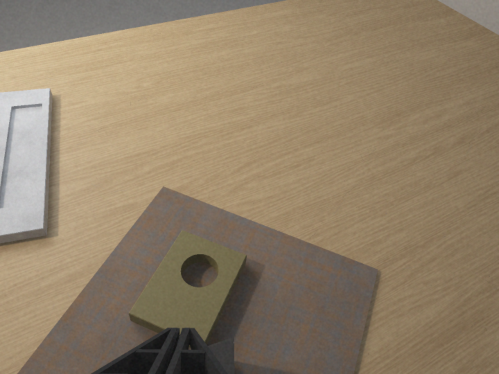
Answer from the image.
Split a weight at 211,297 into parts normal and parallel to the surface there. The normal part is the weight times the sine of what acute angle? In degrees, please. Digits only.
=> 90
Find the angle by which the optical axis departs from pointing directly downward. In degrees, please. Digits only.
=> 42
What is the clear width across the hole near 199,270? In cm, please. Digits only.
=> 2.9
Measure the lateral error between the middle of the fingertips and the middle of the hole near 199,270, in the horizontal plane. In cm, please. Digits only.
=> 11.1
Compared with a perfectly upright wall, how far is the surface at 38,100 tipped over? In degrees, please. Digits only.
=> 89
